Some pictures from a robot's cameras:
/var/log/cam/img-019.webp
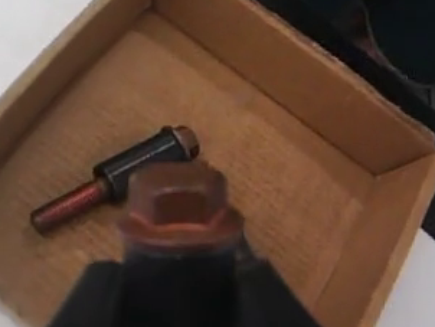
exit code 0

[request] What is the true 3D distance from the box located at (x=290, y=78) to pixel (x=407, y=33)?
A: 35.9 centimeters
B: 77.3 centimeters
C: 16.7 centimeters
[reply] B
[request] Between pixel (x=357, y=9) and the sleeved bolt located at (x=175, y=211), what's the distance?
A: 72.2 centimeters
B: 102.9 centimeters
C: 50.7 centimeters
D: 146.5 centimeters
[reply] B
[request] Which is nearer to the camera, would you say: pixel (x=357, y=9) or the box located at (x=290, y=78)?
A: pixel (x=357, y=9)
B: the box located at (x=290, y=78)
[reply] B
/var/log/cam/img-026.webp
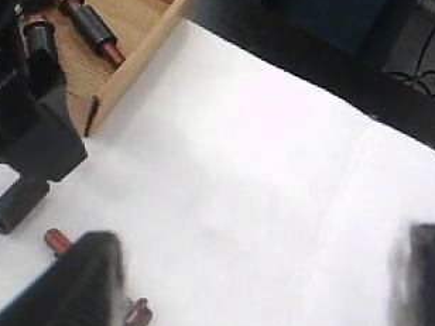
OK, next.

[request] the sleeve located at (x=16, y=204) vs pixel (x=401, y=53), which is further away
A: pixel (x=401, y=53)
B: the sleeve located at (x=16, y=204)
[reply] A
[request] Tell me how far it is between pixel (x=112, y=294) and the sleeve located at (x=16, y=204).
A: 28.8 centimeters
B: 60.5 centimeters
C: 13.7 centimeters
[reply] A
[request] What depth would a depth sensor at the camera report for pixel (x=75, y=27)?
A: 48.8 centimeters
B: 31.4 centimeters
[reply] A
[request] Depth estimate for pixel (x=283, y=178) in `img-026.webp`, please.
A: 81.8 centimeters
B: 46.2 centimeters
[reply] B
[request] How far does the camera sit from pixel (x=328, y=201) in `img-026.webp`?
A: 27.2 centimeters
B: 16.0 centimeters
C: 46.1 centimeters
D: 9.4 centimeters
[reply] C
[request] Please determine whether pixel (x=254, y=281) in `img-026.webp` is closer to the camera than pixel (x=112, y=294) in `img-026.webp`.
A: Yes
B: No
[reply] B
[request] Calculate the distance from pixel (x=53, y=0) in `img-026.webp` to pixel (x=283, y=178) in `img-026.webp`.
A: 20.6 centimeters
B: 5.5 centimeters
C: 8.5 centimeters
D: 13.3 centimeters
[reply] A
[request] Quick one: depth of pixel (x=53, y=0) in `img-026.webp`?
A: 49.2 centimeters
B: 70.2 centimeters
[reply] A
